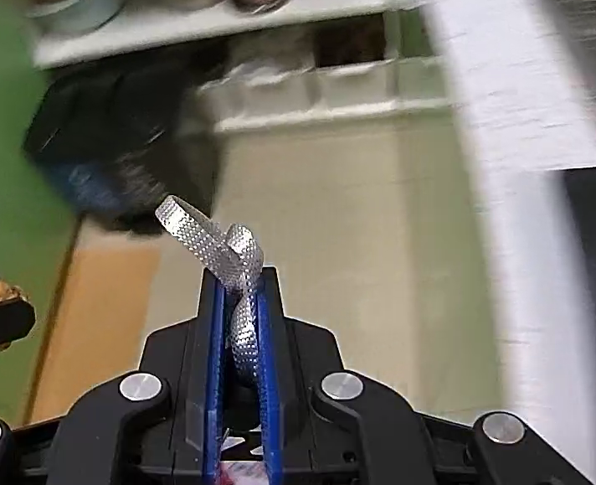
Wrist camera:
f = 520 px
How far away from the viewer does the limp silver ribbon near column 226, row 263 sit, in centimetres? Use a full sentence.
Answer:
The camera is separated from the limp silver ribbon near column 226, row 263 by 11.2 cm.
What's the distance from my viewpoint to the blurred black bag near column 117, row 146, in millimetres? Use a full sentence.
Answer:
The distance between the lens and the blurred black bag near column 117, row 146 is 1061 mm.
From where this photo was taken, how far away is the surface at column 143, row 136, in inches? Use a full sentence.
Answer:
From where the picture was taken, the surface at column 143, row 136 is about 41.3 in away.
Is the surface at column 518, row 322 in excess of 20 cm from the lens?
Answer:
Yes.
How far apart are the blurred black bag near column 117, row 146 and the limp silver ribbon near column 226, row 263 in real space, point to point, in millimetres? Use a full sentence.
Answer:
The estimated distance from the limp silver ribbon near column 226, row 263 to the blurred black bag near column 117, row 146 is 1043 mm.
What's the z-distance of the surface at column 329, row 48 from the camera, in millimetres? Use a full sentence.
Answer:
The range from the camera to the surface at column 329, row 48 is 1325 mm.
